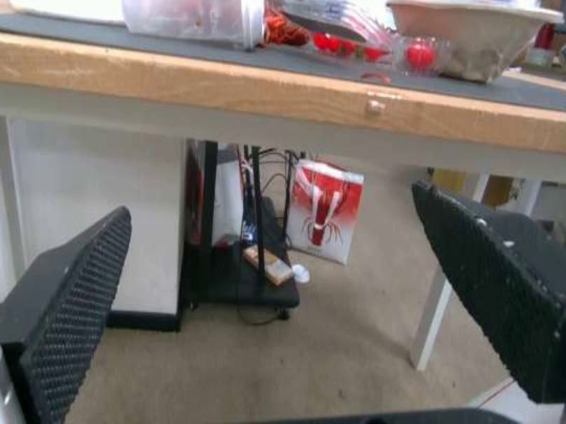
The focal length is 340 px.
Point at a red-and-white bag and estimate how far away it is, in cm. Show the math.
Location: (325, 192)
Opposite edges: (290, 204), (356, 218)
Size in pixels = sqrt((356 - 290)^2 + (218 - 204)^2) = 67 px
Physical size ≈ 28.6 cm
Depth = focal length * physical size / size in pixels = 340 * 28.6 / 67 = 145.1 cm
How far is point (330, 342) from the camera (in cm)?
114.3
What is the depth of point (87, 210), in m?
0.954
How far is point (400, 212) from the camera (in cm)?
207.3
